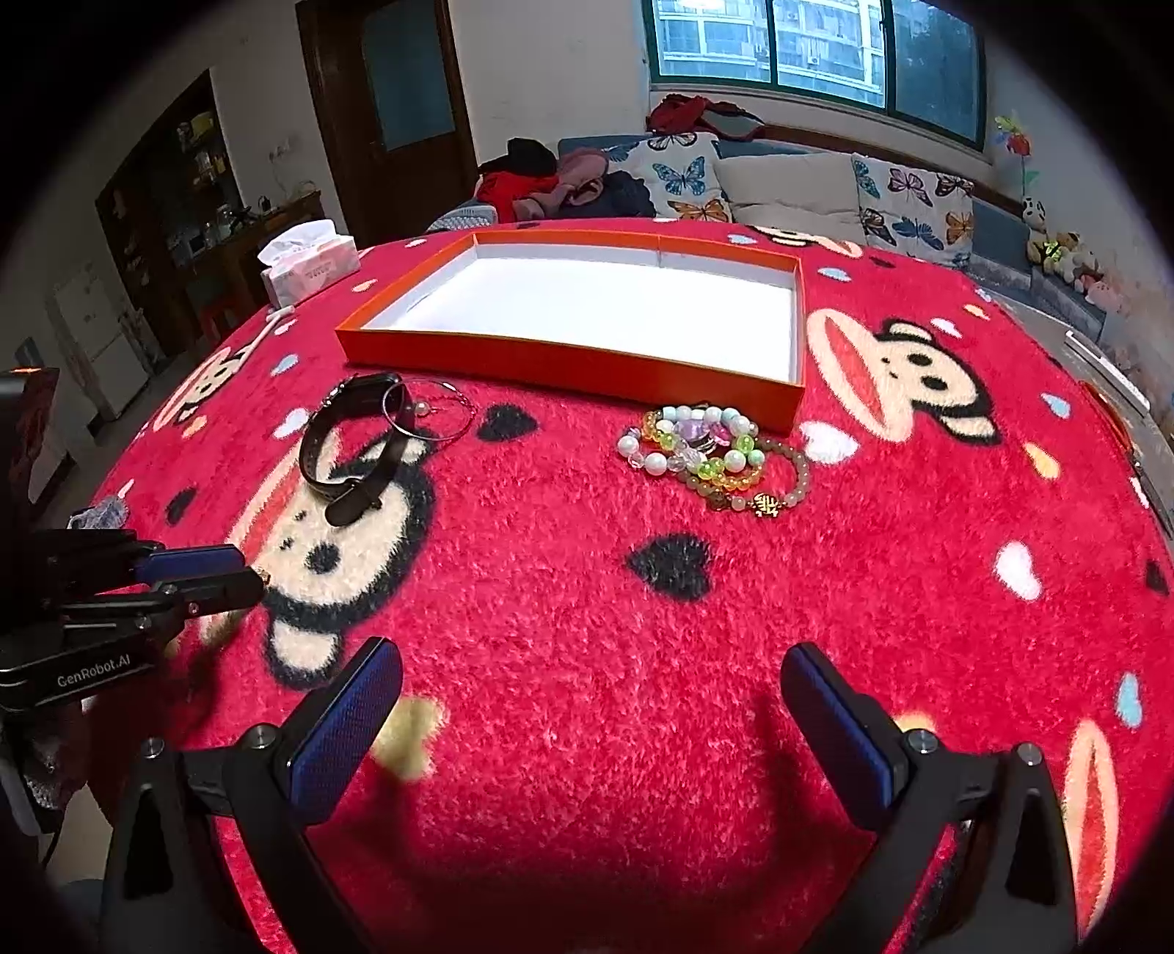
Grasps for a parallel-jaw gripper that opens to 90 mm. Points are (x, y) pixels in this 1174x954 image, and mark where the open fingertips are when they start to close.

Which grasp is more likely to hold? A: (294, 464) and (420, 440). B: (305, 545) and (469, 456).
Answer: A

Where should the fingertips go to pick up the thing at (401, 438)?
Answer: [[291, 459], [424, 445]]

